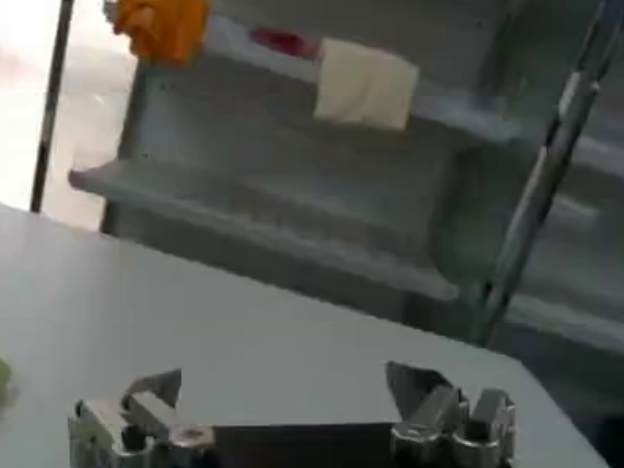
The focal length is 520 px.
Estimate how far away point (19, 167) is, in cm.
180.9
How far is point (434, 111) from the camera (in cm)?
108.7
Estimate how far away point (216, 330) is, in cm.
47.0
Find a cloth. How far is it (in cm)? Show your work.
Location: (369, 78)
Endpoints: (319, 78), (413, 91)
Apparent size = √((413 - 319)² + (91 - 78)²) = 95 px
Real size ≈ 19.3 cm
Distance from the camera = focal length × real size / apparent size = 520 × 19.3 / 95 = 105.6 cm
